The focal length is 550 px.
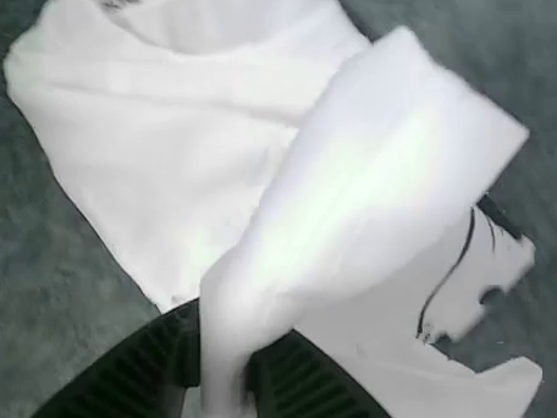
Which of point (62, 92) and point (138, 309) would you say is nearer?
point (62, 92)

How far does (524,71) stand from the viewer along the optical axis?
20.1cm

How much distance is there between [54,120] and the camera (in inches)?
7.09

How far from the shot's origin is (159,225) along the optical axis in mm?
183

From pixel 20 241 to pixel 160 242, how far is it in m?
0.058

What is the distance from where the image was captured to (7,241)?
0.653 ft

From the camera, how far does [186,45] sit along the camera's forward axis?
18.2 centimetres

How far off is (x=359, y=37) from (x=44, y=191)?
12.3 centimetres

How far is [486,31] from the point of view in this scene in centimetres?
19.6

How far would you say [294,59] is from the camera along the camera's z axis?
0.183 metres

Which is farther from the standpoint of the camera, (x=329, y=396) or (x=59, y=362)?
(x=59, y=362)

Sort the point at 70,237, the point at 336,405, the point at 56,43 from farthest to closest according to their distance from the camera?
the point at 70,237 > the point at 56,43 > the point at 336,405

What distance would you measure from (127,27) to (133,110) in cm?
2.6

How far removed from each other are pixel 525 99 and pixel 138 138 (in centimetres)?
13.8

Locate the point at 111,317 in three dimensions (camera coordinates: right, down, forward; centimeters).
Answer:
(-6.4, 4.2, 20.9)

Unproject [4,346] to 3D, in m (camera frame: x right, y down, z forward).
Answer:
(-0.106, 0.053, 0.208)

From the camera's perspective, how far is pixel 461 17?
0.638 feet

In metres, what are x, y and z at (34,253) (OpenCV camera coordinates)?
(-0.090, 0.016, 0.201)

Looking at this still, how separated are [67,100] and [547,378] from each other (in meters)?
0.215

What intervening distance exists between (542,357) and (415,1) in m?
0.150

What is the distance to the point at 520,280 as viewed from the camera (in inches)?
8.65

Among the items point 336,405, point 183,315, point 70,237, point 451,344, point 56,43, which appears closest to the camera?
point 336,405

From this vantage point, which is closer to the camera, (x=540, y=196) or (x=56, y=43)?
(x=56, y=43)
